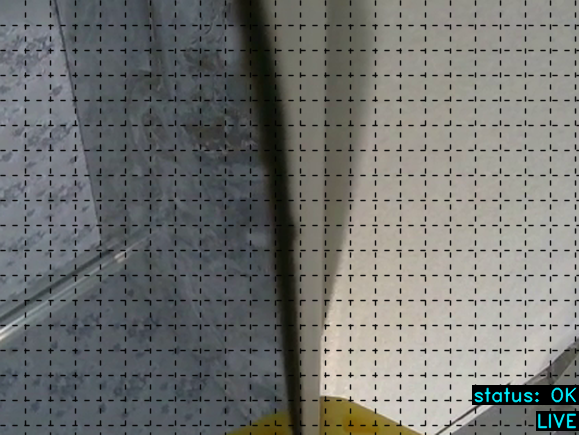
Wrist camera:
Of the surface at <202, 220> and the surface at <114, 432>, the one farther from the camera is the surface at <114, 432>.
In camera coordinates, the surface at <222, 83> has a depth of 31.5 cm.
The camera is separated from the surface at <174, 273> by 61.8 cm.
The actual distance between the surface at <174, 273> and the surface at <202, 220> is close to 17.9 cm.
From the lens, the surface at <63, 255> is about 77.9 cm away.
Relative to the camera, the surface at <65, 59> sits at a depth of 50.2 cm.
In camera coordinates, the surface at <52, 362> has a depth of 76.7 cm.
